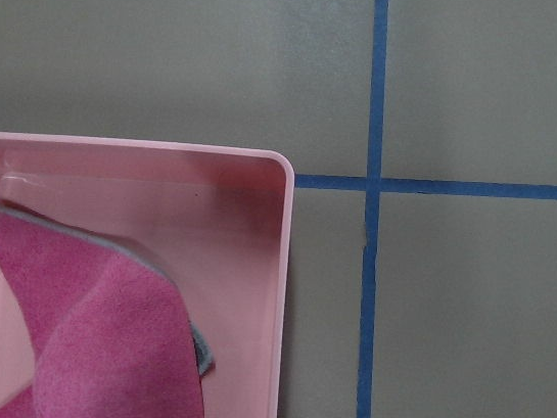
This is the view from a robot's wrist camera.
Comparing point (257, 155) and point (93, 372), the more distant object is point (93, 372).
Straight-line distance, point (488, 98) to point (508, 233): 4 inches.
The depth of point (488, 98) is 14 inches.
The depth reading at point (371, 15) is 14 inches.
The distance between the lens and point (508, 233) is 14 inches.
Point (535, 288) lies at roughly 13 inches from the camera.
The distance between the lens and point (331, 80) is 14 inches.
